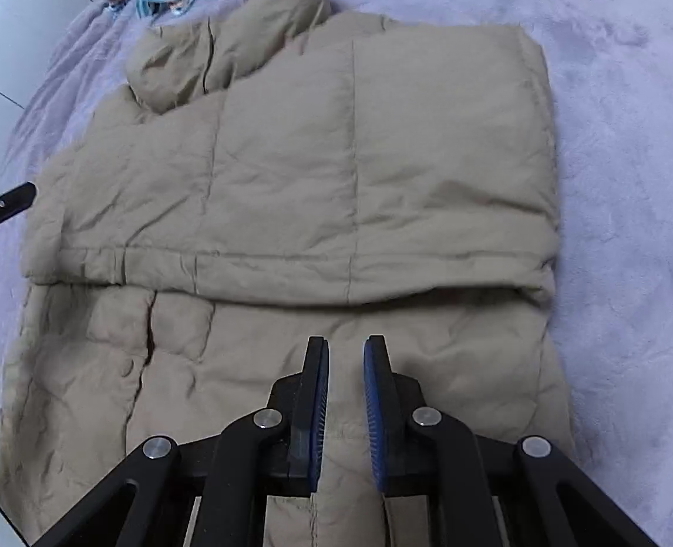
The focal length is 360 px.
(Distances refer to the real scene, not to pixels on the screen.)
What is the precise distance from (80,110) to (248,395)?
23.12 inches

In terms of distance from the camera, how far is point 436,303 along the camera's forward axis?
0.173 m

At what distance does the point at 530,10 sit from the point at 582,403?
0.967 ft

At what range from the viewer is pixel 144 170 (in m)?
0.267

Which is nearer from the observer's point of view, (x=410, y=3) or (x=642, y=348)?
(x=642, y=348)

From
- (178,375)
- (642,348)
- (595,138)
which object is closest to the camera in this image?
(642,348)

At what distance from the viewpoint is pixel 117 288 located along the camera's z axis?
0.890 ft

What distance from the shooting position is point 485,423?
14.3 cm

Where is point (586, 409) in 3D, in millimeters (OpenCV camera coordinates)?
(129, 73, 147)

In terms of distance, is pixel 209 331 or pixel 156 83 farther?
pixel 156 83

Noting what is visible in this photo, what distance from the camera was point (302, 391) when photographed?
9.1 cm

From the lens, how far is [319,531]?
0.520 feet

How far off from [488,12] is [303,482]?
0.332 meters

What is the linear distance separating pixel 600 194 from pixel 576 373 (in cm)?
10.3

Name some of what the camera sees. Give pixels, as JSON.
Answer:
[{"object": "beige puffer jacket", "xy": [322, 161]}]

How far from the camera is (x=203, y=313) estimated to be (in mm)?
231

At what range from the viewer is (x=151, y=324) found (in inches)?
9.68

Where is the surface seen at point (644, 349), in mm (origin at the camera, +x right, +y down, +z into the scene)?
(164, 43, 139)
